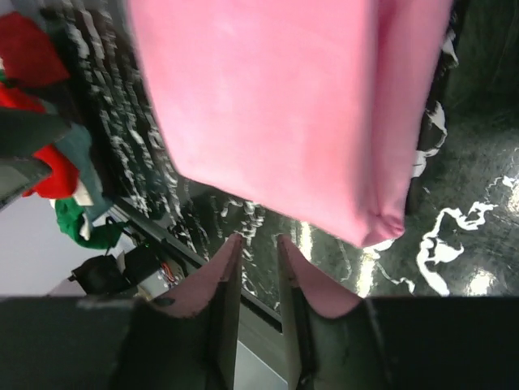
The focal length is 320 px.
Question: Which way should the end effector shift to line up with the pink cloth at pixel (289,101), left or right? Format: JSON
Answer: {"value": "right"}

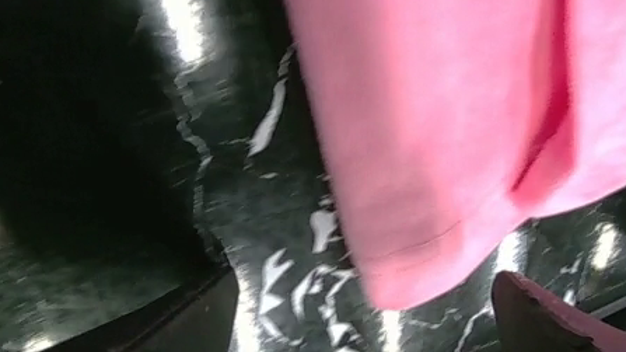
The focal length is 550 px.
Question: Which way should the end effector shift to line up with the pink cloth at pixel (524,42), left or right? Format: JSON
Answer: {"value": "right"}

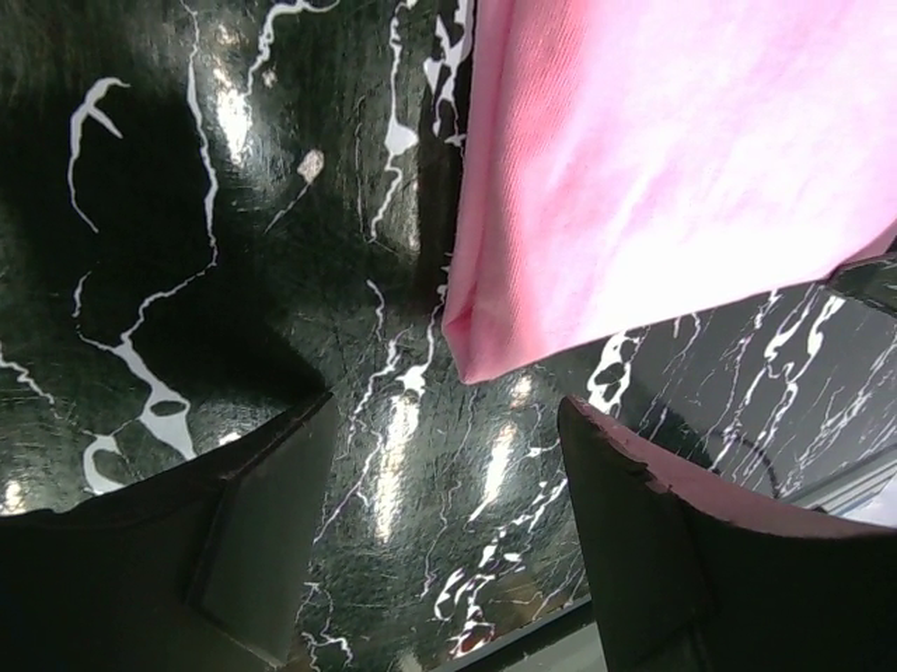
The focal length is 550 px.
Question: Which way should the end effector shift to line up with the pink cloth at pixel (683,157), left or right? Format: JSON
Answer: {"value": "right"}

